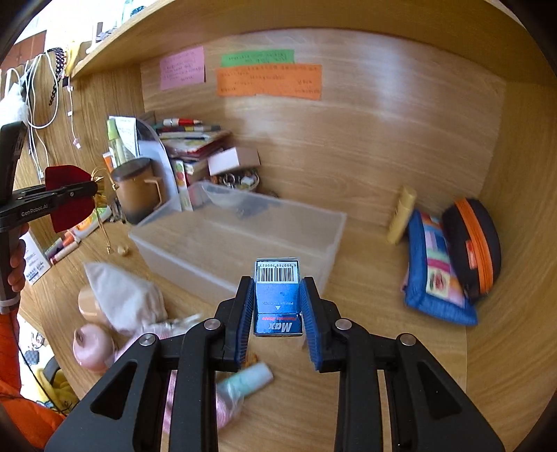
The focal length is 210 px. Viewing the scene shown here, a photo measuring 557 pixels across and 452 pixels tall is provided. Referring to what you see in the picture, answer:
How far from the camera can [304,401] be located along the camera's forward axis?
0.17 meters

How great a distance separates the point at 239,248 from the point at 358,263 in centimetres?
18.5

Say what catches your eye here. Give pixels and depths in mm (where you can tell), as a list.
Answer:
- clear plastic bin (240,239)
- blue staple box (277,296): 114 mm
- wooden desk (400,278): 284 mm

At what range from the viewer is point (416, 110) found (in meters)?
0.23

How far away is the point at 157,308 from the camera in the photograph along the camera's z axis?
187 mm

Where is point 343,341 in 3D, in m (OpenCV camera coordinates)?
(0.025, 0.041, 0.070)

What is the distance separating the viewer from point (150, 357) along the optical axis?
5.5 cm

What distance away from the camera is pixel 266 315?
0.11m

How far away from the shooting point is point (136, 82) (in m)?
0.36

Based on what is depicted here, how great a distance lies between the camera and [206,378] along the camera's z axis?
0.05 metres

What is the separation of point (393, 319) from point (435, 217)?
0.678 ft

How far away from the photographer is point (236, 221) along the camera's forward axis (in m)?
0.37

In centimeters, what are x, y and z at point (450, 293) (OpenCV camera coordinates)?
(21.2, 7.5, 18.9)

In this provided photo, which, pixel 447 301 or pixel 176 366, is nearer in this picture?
pixel 176 366

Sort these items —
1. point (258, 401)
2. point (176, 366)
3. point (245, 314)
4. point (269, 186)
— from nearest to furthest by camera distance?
point (176, 366), point (245, 314), point (258, 401), point (269, 186)

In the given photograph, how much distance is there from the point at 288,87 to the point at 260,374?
40.1 cm

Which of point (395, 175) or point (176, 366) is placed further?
point (395, 175)

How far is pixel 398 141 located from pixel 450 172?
0.10m
